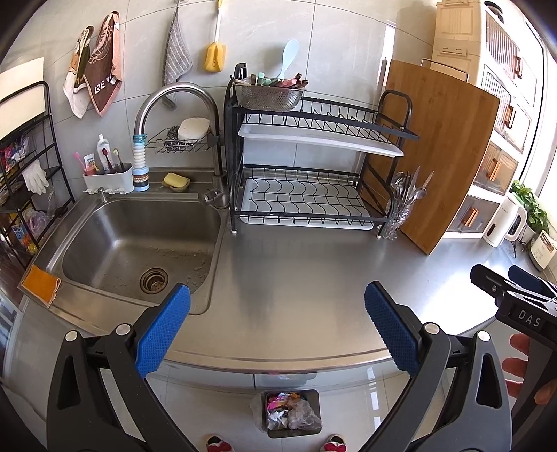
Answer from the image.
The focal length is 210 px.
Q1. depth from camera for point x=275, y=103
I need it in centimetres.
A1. 29.7 centimetres, roughly.

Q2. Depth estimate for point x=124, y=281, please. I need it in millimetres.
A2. Its depth is about 600 millimetres.

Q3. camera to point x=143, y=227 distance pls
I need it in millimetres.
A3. Point x=143, y=227 sits about 702 millimetres away.

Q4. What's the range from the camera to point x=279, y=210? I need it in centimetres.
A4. Point x=279, y=210 sits about 55.8 centimetres away.

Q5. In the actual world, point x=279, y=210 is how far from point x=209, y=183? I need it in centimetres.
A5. Around 29.4 centimetres.

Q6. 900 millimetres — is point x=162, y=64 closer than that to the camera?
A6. Yes.

